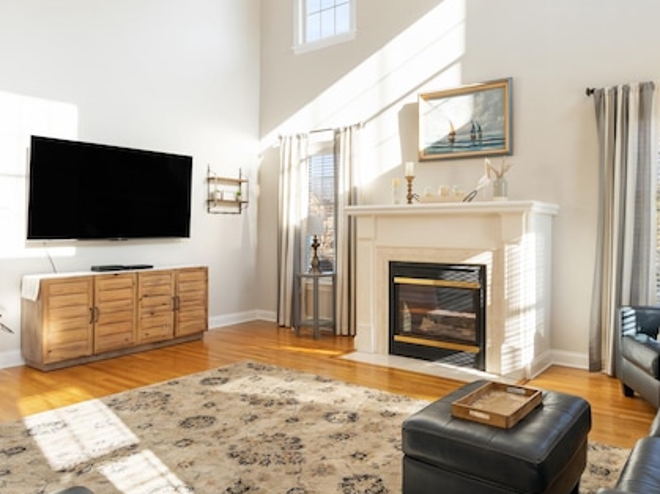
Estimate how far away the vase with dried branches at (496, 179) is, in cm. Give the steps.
Edge pixels: (500, 159), (500, 199)
True size ≈ 34.9 cm
Apparent size = 199 - 159 = 40 px
Focal length ≈ 510 px
Distance = focal length * true size / apparent size = 510 * 34.9 / 40 = 445.0 cm
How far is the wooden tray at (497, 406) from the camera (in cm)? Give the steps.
Edge pixels: (451, 414), (542, 393)
True size ≈ 38.7 cm
Apparent size = sqrt((542 - 451)^2 + (414 - 393)^2) = 93 px
Distance = focal length * true size / apparent size = 510 * 38.7 / 93 = 212.2 cm
